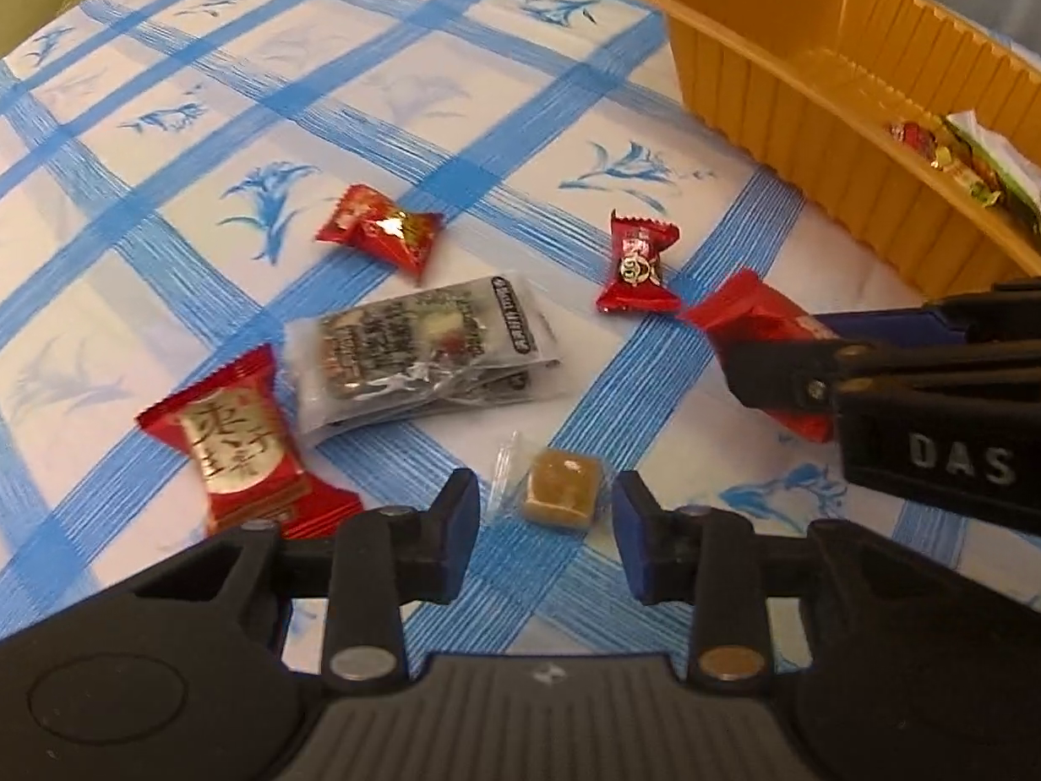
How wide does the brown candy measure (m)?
0.022m.

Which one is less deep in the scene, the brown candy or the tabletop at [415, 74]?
The brown candy.

